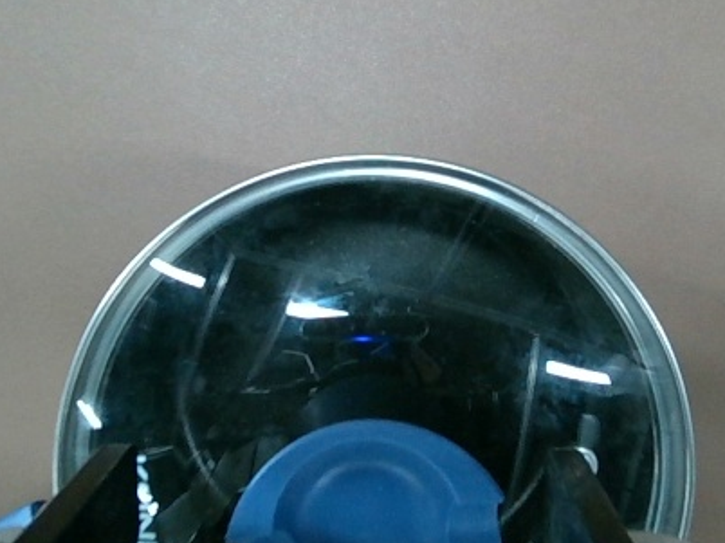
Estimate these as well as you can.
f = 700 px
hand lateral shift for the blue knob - Right by 0.6 centimeters
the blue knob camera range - 14.1 centimeters
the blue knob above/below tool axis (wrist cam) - Down by 0.2 centimeters
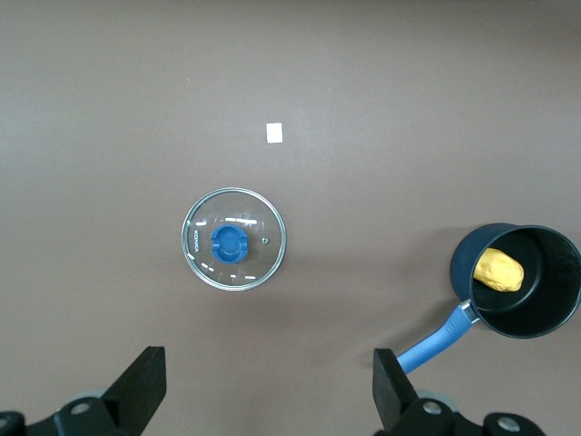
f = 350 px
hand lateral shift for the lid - Left by 7.8 centimeters
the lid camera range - 53.2 centimeters
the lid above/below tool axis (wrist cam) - Up by 0.4 centimeters
